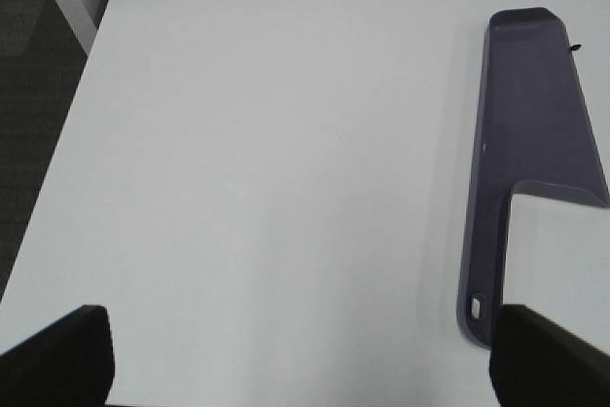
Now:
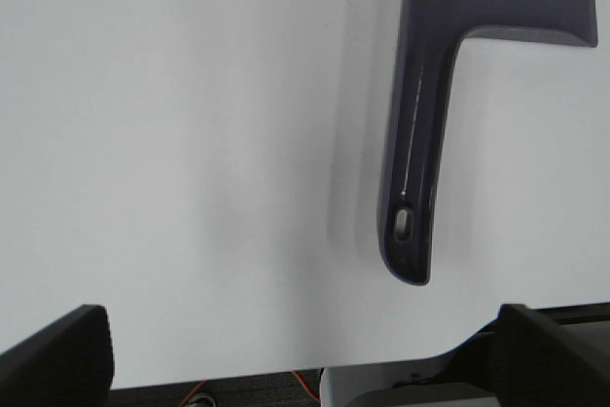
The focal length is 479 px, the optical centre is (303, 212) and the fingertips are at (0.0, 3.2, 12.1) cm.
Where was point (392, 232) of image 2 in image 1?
[470, 313]
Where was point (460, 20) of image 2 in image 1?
[512, 178]
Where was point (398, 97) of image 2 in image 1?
[471, 221]
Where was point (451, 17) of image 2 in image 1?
[505, 175]
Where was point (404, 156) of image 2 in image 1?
[477, 257]
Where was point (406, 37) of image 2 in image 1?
[474, 182]
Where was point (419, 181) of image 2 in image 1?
[490, 281]
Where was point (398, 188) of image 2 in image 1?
[473, 282]
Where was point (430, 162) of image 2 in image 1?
[497, 265]
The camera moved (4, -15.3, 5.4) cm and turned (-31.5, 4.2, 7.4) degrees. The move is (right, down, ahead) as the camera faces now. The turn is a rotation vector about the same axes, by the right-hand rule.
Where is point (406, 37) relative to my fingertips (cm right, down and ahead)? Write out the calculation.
Same point in image 1: (474, 182)
Lens distortion: small
With the camera's turn undone = (474, 182) rotated by (31.5, -4.2, -7.4) degrees = (443, -146)
Disparity in y = -146 - 37 = -183 px
Pixels from centre = -146 - 212 = -358 px
Depth = (focal length · move down - pixels from centre · move ahead) / disparity = (479 · (-15.3) - (-358) · 5.4) / (-183) = (-7328.7 - (-1933.2)) / (-183) = -5395.5 / (-183) = 29.5 cm
Right of the camera = (x - centre x) · depth / focal length = (406 - 303) · 29.5 / 479 = 6.3 cm
Down from the camera = (y - centre y) · depth / focal length = (37 - 212) · 29.5 / 479 = -10.8 cm
Offset = (right, down, depth) - fingertips = (6.3, -10.8, 29.5) - (0.0, 3.2, 12.1) = (6.3, -14.0, 17.4) cm
Between the fingers? no
